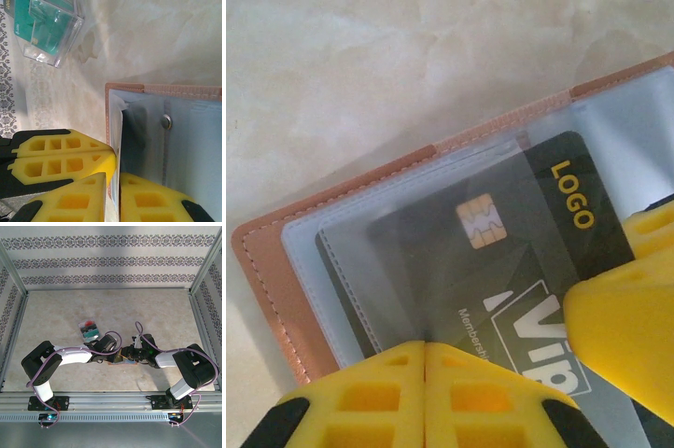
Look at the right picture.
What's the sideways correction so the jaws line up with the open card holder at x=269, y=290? 4.1 cm left, roughly.
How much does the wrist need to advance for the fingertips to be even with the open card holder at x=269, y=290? 0.9 cm along the approach axis.
